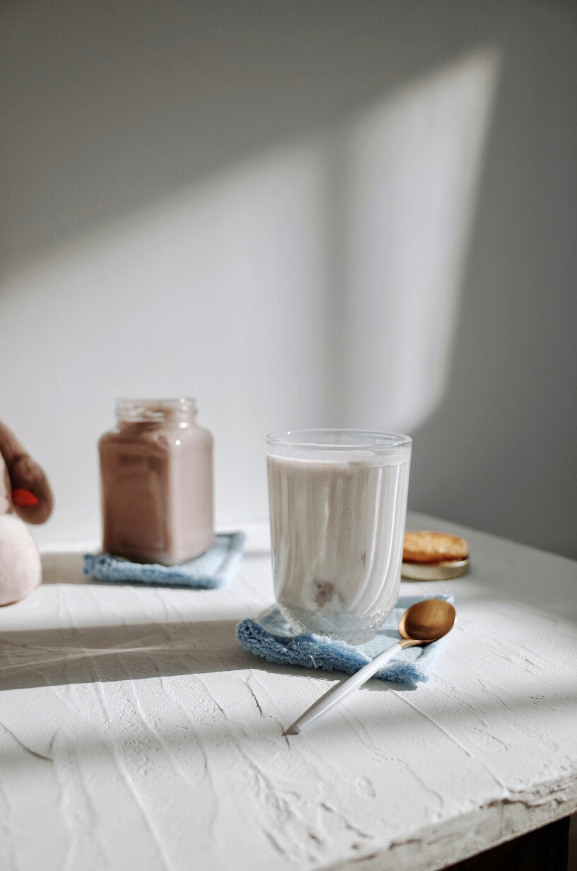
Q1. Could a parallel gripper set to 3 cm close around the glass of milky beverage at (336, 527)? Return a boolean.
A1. false

